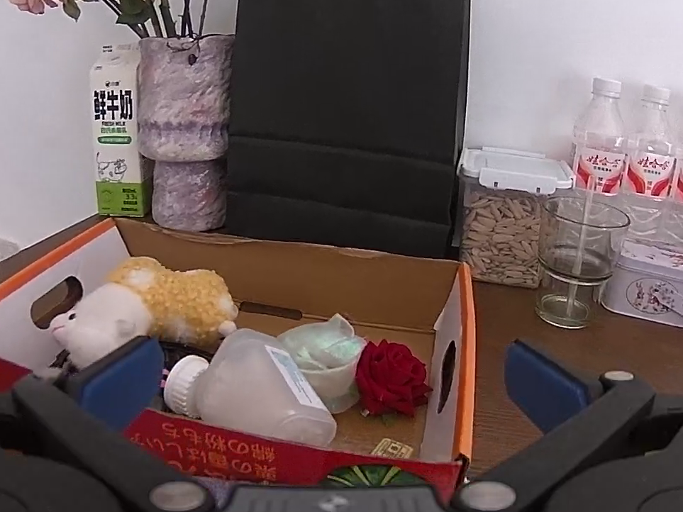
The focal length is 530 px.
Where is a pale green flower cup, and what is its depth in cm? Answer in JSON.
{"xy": [328, 354], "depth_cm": 31.8}
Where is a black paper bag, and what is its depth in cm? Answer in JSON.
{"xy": [349, 103], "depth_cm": 52.5}
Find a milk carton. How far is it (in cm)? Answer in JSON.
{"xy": [116, 138], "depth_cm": 64.4}
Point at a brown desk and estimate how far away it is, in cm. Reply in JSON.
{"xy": [663, 352], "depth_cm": 40.6}
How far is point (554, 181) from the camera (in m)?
0.477
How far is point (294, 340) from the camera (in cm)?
32.9
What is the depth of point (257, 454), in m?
0.228
